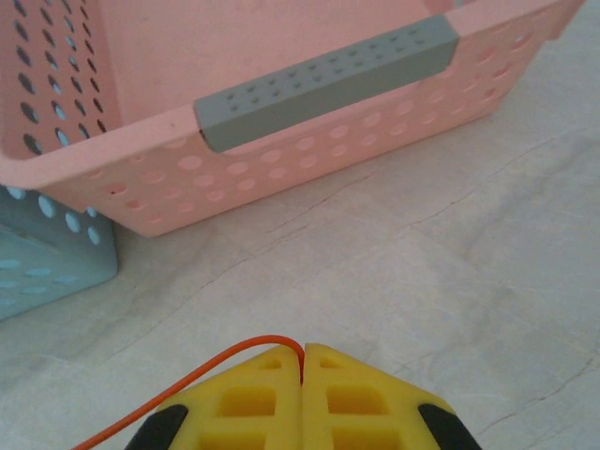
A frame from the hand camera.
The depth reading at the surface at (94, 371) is 0.168m.
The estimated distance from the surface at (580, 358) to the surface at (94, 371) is 0.207m.
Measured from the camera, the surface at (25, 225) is 0.120m away.
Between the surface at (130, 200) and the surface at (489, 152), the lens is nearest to the surface at (130, 200).
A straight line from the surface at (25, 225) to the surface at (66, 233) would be 0.023m long.
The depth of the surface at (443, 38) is 0.106m.
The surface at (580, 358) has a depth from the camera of 0.145m.
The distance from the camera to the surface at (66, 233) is 0.143m.
